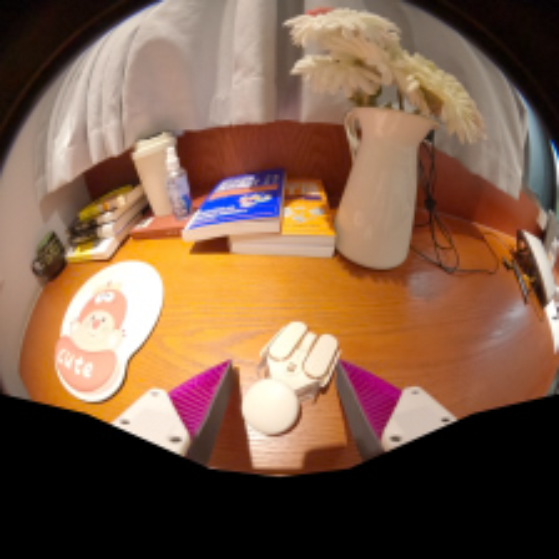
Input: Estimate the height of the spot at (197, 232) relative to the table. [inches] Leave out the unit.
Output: 1.7
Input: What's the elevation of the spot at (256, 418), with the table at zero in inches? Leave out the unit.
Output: 1.0
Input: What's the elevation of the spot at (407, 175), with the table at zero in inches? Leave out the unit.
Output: 5.4
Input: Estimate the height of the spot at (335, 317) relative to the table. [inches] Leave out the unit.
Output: 0.0
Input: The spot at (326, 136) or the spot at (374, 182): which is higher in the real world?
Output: spot at (326, 136)
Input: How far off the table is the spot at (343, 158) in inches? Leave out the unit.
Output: 3.8
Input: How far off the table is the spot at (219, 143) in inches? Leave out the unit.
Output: 5.3
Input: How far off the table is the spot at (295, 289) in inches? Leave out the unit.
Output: 0.0
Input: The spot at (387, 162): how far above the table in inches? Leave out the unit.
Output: 5.8
